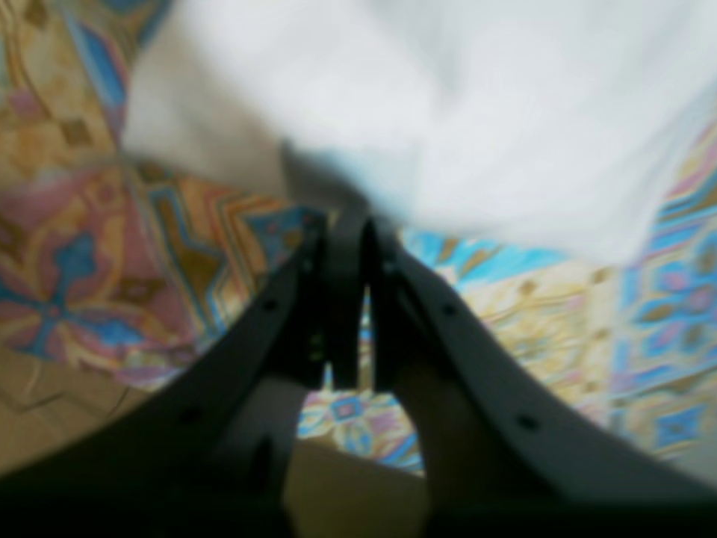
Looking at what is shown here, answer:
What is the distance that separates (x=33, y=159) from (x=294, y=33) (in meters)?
0.09

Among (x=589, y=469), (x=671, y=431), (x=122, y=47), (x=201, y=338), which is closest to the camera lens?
(x=589, y=469)

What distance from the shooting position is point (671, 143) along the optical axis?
158 mm

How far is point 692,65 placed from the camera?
146 millimetres

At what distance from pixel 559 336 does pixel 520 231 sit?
0.07m

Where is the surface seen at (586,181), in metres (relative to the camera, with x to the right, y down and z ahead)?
(0.086, -0.033, 0.154)

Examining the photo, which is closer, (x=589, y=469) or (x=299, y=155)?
(x=589, y=469)

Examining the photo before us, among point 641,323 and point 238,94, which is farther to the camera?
point 641,323

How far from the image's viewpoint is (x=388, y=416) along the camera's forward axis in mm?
200

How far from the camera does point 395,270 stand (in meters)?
0.09

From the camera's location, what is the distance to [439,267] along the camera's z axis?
0.17 meters

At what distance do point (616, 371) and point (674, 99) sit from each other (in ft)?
0.43

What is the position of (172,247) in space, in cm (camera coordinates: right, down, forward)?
(-6.7, -0.8, 14.8)

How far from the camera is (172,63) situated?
0.12 m

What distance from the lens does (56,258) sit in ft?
0.47

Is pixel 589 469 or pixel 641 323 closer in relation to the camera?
pixel 589 469

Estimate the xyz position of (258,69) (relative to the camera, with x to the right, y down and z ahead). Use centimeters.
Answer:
(-3.0, -6.0, 12.4)

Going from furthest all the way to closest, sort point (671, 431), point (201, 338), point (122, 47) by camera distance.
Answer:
1. point (671, 431)
2. point (201, 338)
3. point (122, 47)

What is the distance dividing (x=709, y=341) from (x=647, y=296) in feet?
0.19

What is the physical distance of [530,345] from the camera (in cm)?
19.3

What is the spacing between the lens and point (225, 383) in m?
0.06

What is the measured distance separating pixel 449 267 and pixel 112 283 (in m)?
0.13

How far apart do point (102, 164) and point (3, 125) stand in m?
0.03
